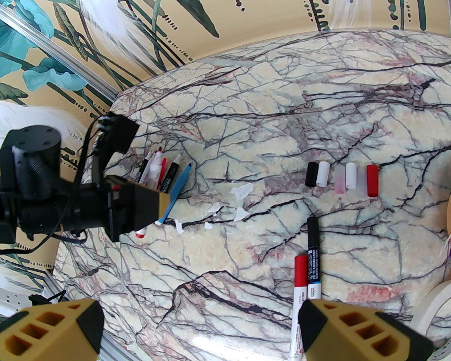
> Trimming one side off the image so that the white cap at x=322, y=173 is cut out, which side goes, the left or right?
Right
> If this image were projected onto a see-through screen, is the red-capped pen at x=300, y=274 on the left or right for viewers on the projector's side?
Right
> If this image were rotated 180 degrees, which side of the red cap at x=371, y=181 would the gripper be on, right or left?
Right
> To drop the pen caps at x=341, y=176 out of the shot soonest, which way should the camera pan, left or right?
Left
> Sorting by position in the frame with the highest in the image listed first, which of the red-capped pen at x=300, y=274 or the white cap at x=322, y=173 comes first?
The white cap
